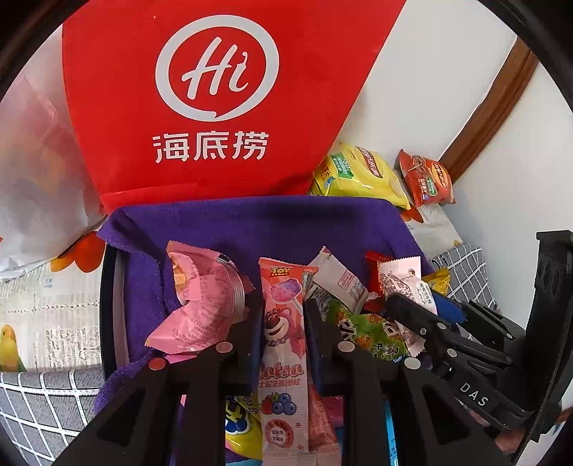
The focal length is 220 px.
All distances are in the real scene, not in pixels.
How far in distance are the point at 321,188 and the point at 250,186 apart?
0.315 feet

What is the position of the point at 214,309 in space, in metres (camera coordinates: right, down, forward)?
(-0.040, 0.035, 0.121)

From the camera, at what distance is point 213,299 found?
0.411 feet

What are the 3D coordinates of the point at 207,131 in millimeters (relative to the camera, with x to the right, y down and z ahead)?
(-57, -90, 144)

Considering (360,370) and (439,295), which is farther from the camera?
(439,295)

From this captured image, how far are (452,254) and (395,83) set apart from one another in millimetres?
304

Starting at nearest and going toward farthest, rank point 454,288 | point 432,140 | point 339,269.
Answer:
point 339,269, point 454,288, point 432,140

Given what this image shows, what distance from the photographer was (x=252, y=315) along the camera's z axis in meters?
0.101

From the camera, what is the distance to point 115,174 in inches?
5.49

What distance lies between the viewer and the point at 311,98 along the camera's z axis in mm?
141

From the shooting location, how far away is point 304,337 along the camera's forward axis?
9.6 centimetres

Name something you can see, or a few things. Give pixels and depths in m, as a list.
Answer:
- pink lollipop packet [282,322]: 0.103 m
- green sachet [372,333]: 0.145 m
- crumpled pink wrapper [203,301]: 0.122 m

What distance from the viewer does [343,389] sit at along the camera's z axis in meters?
0.063

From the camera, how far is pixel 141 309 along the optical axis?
0.488ft

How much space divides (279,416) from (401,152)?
48.5 cm

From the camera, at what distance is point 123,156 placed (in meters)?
0.131

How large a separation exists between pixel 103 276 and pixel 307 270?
0.519 ft

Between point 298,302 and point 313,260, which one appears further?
point 313,260
